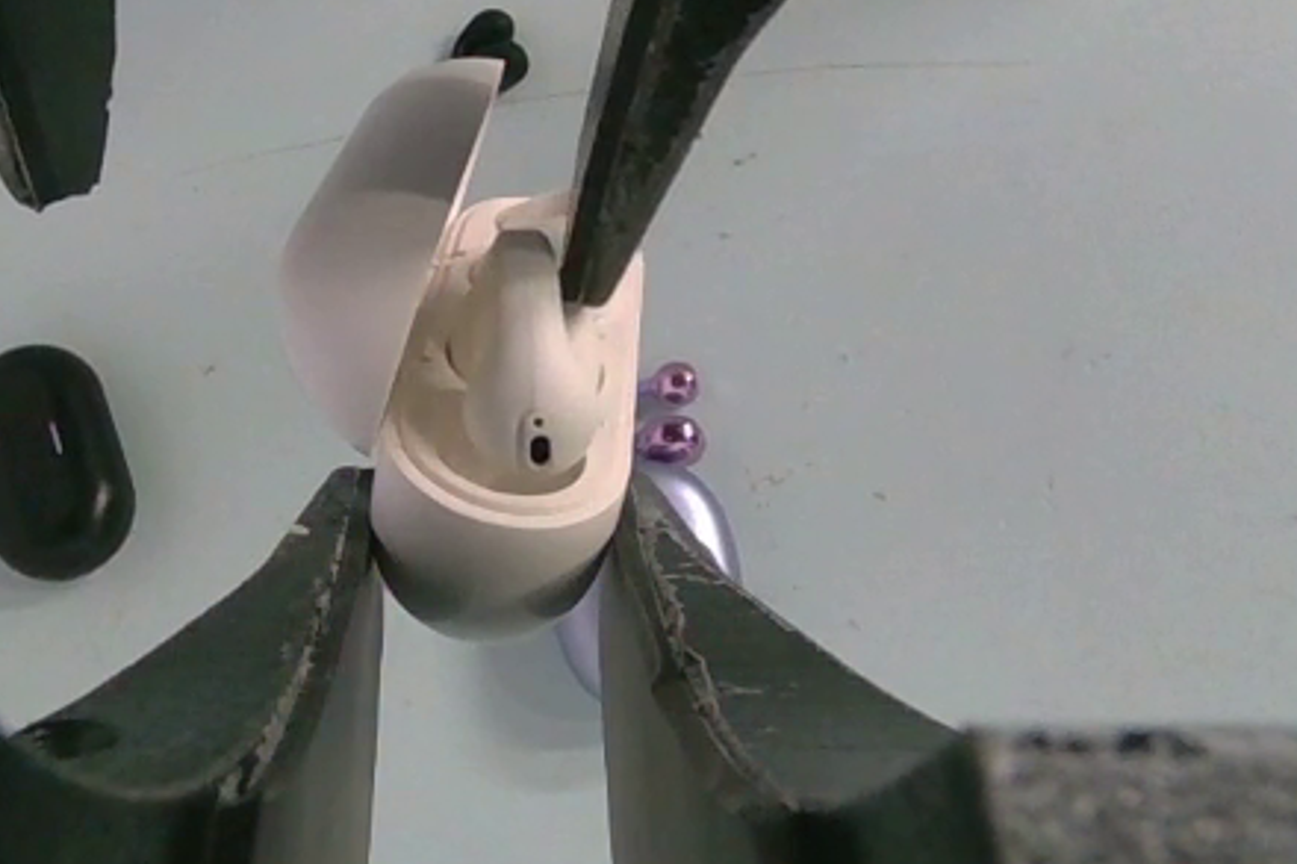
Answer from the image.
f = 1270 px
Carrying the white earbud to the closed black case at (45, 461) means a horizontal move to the left in the frame.
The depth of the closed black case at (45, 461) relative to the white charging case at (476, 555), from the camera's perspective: farther.
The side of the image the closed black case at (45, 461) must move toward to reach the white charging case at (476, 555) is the right.
